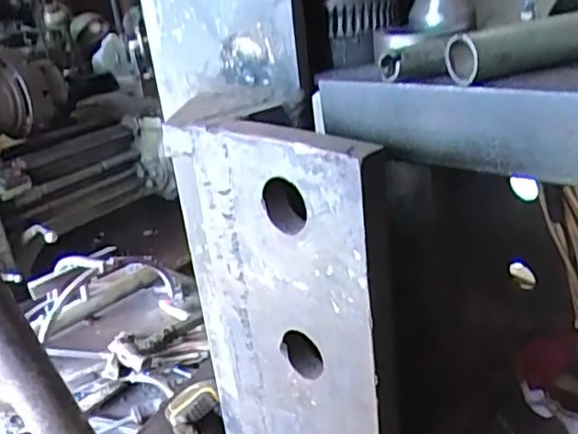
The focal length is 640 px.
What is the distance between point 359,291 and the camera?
319 millimetres

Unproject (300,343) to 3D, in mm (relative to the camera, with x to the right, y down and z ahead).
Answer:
(7, 74, 377)

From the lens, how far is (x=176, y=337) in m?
0.92

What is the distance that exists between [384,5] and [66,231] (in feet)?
7.42

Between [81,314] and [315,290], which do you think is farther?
[81,314]

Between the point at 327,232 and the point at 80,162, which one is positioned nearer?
the point at 327,232

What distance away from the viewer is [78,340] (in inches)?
35.94

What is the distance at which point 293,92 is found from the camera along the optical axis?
1.333ft

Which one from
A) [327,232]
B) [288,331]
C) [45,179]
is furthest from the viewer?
[45,179]

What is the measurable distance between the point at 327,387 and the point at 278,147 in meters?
0.14

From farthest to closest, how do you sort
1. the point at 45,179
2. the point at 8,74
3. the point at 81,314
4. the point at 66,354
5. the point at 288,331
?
the point at 45,179, the point at 8,74, the point at 81,314, the point at 66,354, the point at 288,331

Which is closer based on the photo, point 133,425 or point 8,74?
point 133,425

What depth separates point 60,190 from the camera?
229.8 centimetres

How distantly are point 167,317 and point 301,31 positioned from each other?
2.265ft

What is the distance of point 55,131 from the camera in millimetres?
2415

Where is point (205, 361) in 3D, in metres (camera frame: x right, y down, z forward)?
(-0.114, 0.198, 0.882)

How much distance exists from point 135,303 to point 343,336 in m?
0.76

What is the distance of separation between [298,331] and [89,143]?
216.0cm

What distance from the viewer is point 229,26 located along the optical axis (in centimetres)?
44.4

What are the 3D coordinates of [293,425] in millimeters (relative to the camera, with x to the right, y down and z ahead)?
(3, 131, 404)

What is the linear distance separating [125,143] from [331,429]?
7.447ft

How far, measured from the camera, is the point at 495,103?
0.33m

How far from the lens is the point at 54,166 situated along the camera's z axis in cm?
225.4
